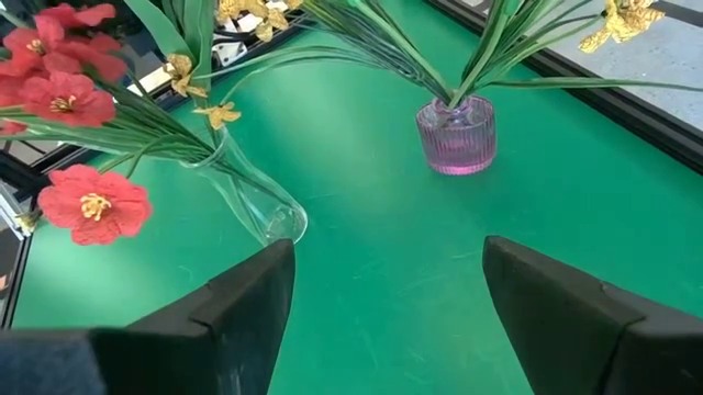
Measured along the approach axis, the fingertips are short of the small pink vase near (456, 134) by 22.2 centimeters.
